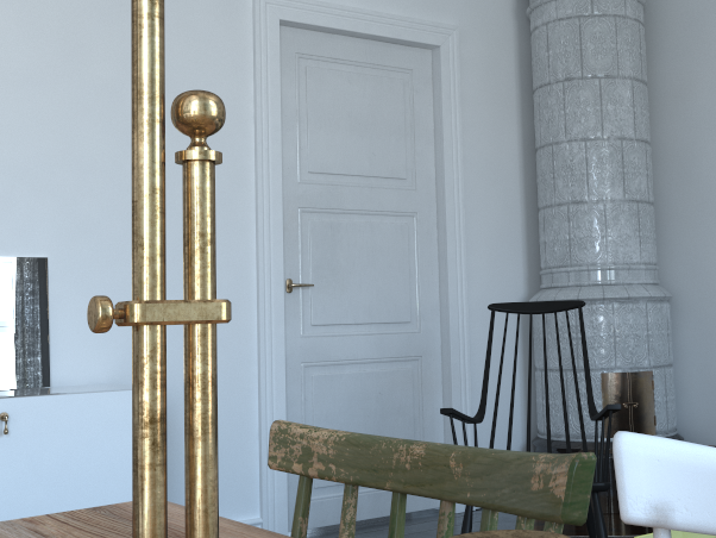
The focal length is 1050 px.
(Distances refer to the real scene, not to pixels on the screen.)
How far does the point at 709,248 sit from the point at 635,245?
15.6 inches

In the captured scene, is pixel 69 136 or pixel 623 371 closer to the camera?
pixel 69 136

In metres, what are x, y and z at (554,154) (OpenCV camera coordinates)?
(1.00, -0.58, 5.24)

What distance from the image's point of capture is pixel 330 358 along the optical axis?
4.96 m

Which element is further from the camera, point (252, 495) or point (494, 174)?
point (494, 174)

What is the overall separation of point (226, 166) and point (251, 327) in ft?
2.37

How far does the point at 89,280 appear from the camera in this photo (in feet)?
14.2

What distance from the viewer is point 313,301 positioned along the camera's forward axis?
4935mm

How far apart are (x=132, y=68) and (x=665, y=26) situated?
5469mm

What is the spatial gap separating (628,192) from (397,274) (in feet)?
4.01

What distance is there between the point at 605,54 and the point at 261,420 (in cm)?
245

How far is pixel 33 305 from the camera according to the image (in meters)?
4.20

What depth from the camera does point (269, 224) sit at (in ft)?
15.6

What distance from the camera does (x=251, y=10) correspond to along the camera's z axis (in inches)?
189

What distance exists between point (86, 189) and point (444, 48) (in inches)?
78.7

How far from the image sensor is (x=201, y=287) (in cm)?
36

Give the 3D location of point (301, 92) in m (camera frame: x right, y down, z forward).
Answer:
(-0.27, -0.84, 4.98)

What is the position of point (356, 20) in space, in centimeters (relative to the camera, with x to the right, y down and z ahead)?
(-1, -121, 507)

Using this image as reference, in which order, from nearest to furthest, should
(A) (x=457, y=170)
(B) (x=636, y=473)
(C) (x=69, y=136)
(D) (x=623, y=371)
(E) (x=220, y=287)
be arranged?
(B) (x=636, y=473) < (C) (x=69, y=136) < (E) (x=220, y=287) < (D) (x=623, y=371) < (A) (x=457, y=170)

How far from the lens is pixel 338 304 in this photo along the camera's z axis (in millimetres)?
5009

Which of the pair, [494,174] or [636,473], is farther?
[494,174]

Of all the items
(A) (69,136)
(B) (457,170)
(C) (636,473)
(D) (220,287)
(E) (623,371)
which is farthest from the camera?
(B) (457,170)

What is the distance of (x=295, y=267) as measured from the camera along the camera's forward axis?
4898 mm
